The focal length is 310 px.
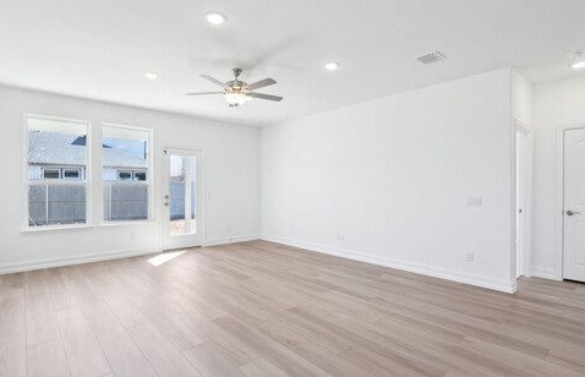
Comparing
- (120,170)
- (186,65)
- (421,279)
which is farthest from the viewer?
(120,170)

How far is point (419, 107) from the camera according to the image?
16.1 feet

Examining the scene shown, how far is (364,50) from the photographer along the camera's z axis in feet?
11.6

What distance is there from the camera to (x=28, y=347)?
2.45 metres

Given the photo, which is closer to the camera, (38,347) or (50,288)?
(38,347)

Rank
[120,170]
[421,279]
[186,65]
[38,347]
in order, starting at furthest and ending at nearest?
[120,170], [421,279], [186,65], [38,347]

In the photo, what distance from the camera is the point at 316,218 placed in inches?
255

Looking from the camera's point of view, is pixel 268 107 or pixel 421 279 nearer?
pixel 421 279

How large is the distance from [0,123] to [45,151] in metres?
0.67

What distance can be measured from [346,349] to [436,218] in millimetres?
2847

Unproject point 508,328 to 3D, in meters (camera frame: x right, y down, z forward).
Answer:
(2.01, 1.31, 2.99)

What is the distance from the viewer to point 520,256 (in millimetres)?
4747

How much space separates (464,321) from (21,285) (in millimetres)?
5335

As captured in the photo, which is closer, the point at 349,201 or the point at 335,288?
the point at 335,288

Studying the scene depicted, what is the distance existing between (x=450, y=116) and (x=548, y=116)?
1463 millimetres

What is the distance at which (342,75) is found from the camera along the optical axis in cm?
429

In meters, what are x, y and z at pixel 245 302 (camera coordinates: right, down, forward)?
(-0.55, 1.31, 3.51)

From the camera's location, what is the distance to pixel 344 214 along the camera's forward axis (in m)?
5.93

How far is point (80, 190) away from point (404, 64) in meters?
5.43

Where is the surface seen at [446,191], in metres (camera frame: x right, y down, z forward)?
(2.20, 0.05, 4.59)

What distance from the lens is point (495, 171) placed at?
163 inches

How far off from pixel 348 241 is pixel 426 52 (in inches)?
134

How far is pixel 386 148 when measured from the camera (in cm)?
531
